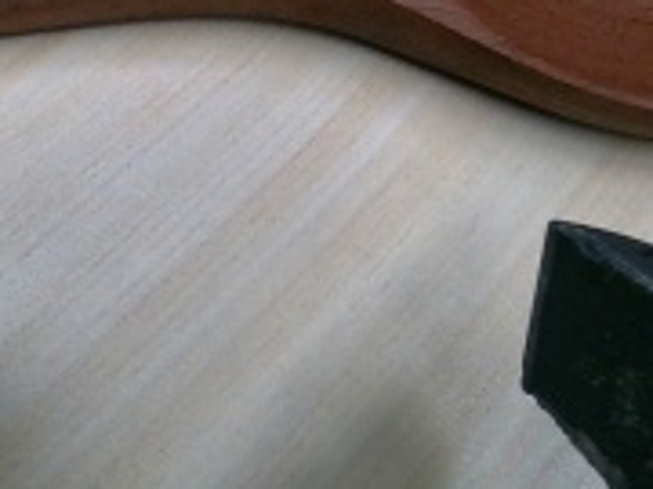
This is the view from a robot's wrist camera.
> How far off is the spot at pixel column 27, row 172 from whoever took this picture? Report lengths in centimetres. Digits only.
12.5
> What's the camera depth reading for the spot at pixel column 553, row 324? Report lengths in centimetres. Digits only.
9.7
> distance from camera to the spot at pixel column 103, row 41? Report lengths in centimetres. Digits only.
13.8
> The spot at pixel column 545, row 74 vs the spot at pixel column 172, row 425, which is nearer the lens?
spot at pixel column 172, row 425
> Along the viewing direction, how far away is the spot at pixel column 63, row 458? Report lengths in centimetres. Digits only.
10.9
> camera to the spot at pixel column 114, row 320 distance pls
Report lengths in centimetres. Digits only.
11.9
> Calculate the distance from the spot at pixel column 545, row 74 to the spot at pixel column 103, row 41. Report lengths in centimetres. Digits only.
7.6
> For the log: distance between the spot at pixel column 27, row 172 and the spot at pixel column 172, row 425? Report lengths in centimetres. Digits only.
4.8
